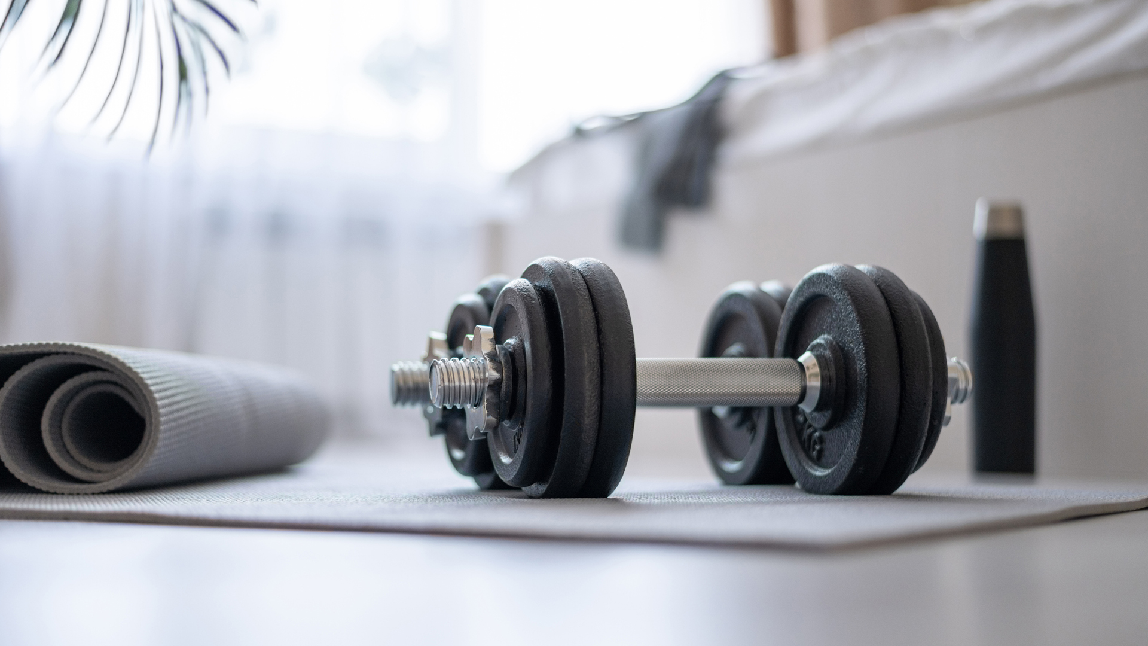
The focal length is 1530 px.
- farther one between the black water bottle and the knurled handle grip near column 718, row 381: black water bottle
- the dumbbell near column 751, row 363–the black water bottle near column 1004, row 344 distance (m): 0.5
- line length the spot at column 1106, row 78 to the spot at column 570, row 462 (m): 0.8
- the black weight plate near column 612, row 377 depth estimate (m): 1.0
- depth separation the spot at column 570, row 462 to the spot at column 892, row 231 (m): 0.7
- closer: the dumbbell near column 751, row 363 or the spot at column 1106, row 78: dumbbell near column 751, row 363
